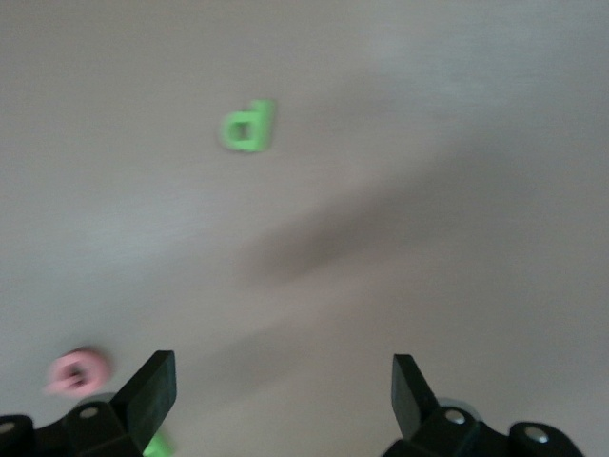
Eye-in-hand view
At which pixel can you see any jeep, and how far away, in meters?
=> Jeep not found
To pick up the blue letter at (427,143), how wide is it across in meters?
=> Not in view
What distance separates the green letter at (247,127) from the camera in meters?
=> 0.241
